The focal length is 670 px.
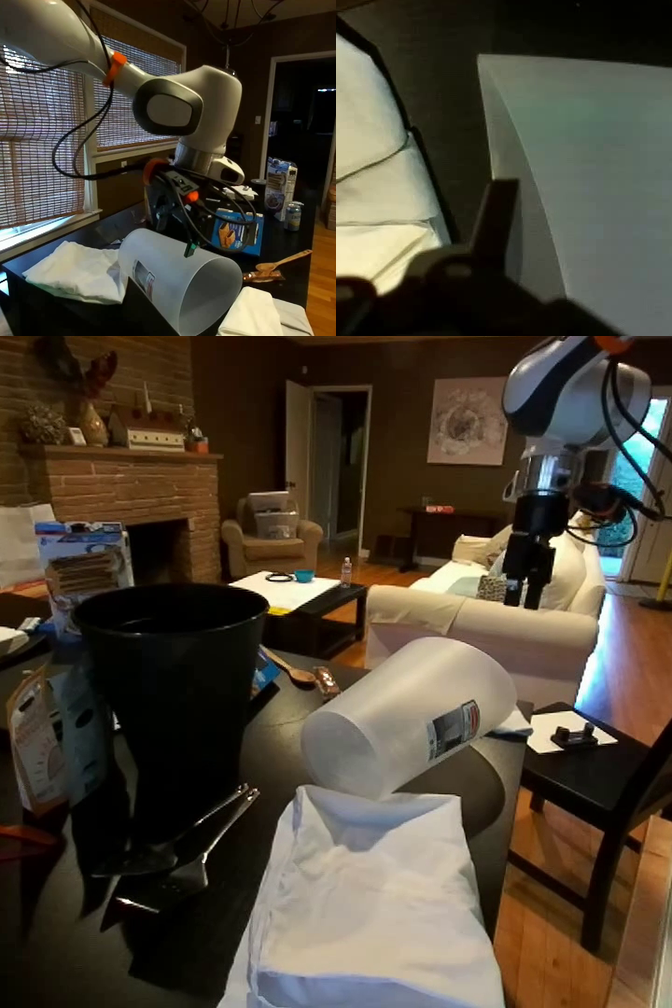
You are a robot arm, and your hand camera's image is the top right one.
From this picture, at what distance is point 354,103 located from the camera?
0.392 meters

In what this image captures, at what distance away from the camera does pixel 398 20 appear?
398 millimetres

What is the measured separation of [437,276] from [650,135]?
187mm

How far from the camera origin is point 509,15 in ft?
1.333

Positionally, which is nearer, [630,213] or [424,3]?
[630,213]

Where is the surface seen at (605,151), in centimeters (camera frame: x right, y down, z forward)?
(4.2, -0.7, 27.7)

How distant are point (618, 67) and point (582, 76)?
0.029 m

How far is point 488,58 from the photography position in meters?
0.308

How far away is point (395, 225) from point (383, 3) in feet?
0.426

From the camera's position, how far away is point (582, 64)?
316mm

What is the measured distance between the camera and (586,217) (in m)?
0.265

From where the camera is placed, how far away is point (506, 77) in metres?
0.291

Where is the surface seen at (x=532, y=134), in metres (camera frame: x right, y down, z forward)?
(0.012, -0.014, 0.274)

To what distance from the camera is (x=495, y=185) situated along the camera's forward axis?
153mm

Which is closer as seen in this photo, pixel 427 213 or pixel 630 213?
pixel 630 213

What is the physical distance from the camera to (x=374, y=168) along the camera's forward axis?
0.401 m

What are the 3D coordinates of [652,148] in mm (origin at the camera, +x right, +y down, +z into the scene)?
(63, -9, 282)

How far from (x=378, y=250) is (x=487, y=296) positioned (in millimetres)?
306

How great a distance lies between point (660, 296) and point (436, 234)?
175 millimetres

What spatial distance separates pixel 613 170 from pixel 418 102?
0.175 m
